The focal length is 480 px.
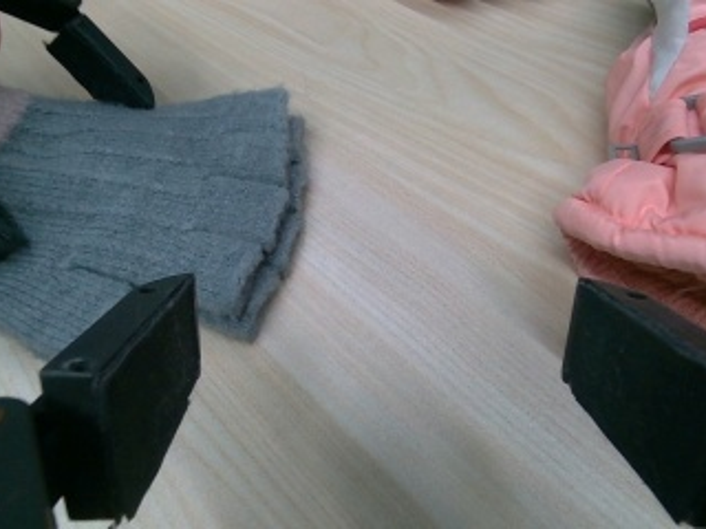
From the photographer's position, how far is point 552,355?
14.5 cm

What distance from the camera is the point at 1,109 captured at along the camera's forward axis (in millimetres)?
186

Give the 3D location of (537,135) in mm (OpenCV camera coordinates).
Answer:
(73, -51, 193)

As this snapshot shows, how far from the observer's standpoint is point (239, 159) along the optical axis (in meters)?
0.173

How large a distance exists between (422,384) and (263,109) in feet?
0.379

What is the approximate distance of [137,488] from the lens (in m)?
0.072

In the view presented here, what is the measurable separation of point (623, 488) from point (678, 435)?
69 millimetres

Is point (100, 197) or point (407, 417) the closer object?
point (407, 417)

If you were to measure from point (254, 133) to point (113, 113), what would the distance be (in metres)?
0.062

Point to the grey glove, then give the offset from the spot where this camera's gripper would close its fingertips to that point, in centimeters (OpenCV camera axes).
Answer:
(142, 208), offset (-8.0, -2.9, 5.6)

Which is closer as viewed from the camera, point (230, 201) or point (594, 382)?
point (594, 382)

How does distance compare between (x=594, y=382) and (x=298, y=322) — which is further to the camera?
(x=298, y=322)

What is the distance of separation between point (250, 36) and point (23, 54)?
0.386 feet

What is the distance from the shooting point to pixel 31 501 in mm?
47

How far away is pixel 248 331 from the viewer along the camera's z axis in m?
0.150

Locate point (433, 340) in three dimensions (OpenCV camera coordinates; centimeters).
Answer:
(2.5, 2.3, 14.9)

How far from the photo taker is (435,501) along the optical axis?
0.125 m

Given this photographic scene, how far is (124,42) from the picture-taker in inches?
9.41
